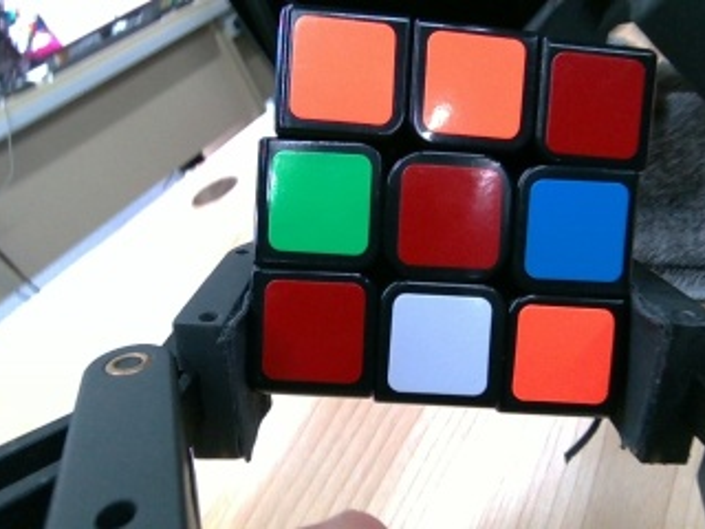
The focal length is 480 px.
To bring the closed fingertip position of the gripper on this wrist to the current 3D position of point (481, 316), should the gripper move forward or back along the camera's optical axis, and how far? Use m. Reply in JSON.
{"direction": "back", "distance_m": 0.034}

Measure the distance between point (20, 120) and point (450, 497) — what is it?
158.5 cm

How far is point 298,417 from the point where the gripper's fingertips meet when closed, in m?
0.122

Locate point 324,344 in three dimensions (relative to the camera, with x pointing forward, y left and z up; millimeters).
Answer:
(81, 5, -14)

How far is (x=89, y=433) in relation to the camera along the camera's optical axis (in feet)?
0.190

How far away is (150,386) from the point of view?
2.61 inches

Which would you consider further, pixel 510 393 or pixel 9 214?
pixel 9 214

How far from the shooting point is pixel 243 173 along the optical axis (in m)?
0.464

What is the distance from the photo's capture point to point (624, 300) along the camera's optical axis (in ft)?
0.258

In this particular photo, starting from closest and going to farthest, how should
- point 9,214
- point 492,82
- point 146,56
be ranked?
point 492,82, point 9,214, point 146,56

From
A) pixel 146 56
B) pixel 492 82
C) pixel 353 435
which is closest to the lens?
pixel 492 82

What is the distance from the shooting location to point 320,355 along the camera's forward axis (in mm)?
82

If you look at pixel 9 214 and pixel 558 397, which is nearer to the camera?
pixel 558 397

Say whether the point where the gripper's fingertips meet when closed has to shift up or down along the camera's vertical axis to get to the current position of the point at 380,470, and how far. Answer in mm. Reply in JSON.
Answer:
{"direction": "down", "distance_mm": 70}

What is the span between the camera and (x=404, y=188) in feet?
0.254

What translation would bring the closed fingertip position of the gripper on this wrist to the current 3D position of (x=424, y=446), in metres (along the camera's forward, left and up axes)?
(0.064, -0.012, -0.061)

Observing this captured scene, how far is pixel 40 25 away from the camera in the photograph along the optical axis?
1495mm

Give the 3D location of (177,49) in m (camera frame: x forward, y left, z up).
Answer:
(1.580, 0.574, 0.706)

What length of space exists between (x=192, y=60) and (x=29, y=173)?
0.620m

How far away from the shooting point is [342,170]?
0.256ft

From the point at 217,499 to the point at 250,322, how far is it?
14.6cm

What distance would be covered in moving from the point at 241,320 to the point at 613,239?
0.206ft

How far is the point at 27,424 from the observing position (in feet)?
0.937

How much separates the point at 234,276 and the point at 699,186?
0.647 feet

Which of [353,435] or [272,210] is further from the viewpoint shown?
[353,435]

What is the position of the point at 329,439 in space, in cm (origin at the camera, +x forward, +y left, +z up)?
(19.5, 0.9, -7.1)
